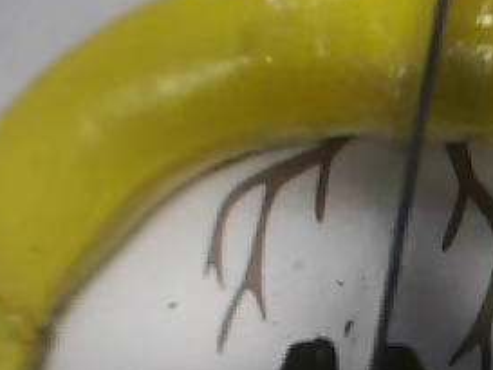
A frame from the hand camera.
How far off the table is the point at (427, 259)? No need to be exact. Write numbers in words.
Zero millimetres.
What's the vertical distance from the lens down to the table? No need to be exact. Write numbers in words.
One hundred seventy-seven millimetres.
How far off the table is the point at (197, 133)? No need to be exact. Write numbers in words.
Thirty-one millimetres.
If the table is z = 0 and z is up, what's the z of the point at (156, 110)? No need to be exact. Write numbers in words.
Thirty-two millimetres.
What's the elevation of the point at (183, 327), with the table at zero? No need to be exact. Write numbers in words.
Zero millimetres.
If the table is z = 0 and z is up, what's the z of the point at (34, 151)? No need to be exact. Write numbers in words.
Thirty-one millimetres.
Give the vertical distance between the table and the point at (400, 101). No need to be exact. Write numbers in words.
Twenty-nine millimetres.
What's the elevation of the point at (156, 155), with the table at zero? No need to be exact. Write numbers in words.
Thirty-one millimetres.
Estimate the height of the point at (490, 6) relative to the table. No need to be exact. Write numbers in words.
Twenty-nine millimetres.
